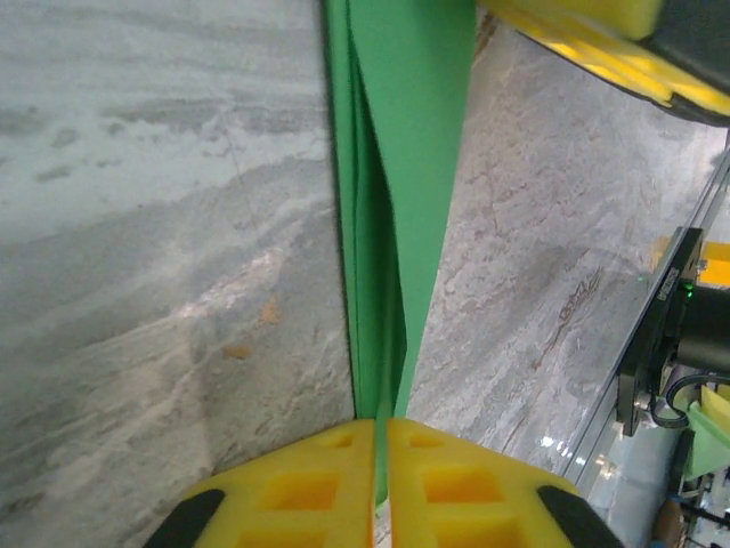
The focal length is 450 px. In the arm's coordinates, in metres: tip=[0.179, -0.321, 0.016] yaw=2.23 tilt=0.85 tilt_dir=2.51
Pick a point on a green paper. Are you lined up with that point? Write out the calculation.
Green paper: at (399, 54)
Spot straight below the gripper: (359, 433)
Error right in the image ≈ 0.006 m
Error up in the image ≈ 0.075 m
Image right, in the arm's axes = (cos(yaw), sin(yaw)) = (cos(2.23), sin(2.23)) = (-0.612, 0.790)
Image up, in the arm's axes = (-sin(yaw), cos(yaw)) = (-0.790, -0.612)
Move = error right * image right + error up * image up = 0.006 * (-0.612, 0.790) + 0.075 * (-0.790, -0.612) = (-0.063, -0.041) m
New position = tip + move = (0.179, -0.321) + (-0.063, -0.041) = (0.116, -0.362) m
Distance to move = sqrt((-0.063)^2 + (-0.041)^2) = 0.075 m
Lined up (within 0.02 m)? 0.075 >= 0.02, so no
